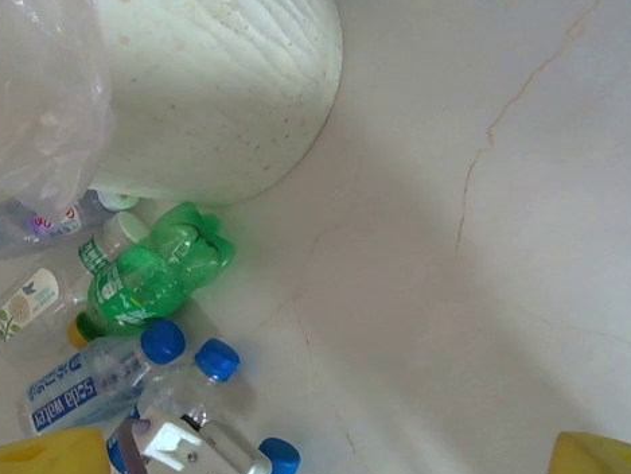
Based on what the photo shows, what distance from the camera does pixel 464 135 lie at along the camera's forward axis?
13.79 inches

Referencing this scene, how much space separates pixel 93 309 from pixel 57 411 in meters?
0.090

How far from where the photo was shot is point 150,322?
16.01 inches

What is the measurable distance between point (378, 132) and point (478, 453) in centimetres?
22.3

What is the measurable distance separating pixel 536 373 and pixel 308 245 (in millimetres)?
177

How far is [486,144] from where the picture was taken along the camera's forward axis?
0.343 metres

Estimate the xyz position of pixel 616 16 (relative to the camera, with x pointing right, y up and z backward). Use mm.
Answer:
(180, 131, -318)

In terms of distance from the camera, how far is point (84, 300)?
1.428ft

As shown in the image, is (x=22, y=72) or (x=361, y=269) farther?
(x=361, y=269)

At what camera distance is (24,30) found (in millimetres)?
182

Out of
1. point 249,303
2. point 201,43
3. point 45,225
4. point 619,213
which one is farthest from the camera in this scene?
point 45,225

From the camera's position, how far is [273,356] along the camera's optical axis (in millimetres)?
394

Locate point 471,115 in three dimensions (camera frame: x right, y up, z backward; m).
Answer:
(0.102, 0.080, -0.350)

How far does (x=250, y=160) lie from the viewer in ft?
1.180

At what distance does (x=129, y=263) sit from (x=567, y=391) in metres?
0.309

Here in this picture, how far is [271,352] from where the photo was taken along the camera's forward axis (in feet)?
1.299

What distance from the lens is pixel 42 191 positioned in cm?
20.7

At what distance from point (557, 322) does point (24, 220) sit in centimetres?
43.3

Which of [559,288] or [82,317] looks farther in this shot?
[82,317]

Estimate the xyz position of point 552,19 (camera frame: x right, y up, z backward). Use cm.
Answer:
(14.8, 13.6, -33.4)

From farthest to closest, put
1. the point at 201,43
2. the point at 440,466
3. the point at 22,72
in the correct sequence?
1. the point at 440,466
2. the point at 201,43
3. the point at 22,72

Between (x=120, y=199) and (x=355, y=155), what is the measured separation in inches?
7.89

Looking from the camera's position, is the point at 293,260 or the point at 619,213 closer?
the point at 619,213
